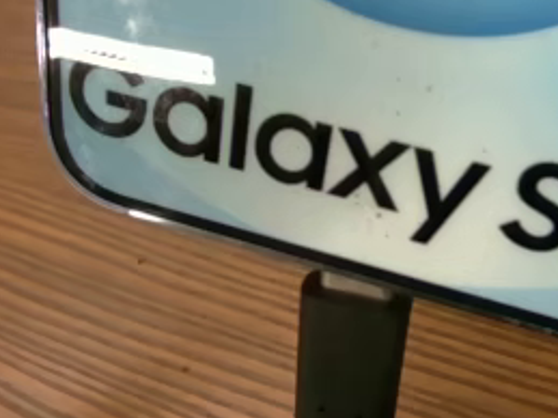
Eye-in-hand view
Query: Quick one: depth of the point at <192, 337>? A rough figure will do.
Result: The point at <192, 337> is at a depth of 13 inches.
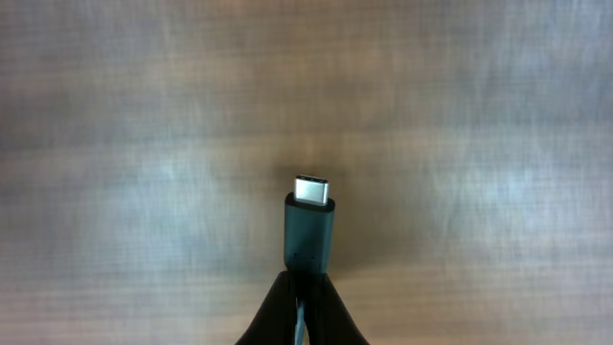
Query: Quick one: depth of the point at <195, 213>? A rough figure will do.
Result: The point at <195, 213> is at a depth of 3 inches.
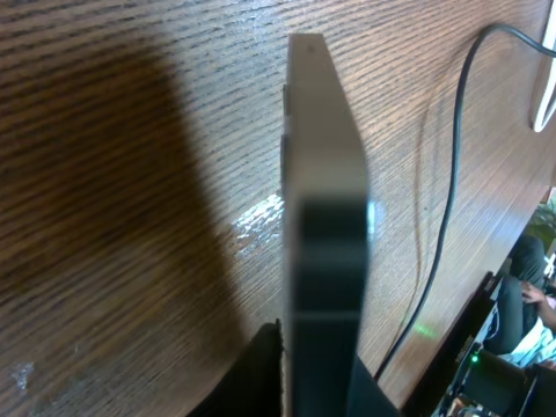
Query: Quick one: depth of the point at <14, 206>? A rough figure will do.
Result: The point at <14, 206> is at a depth of 3 inches.
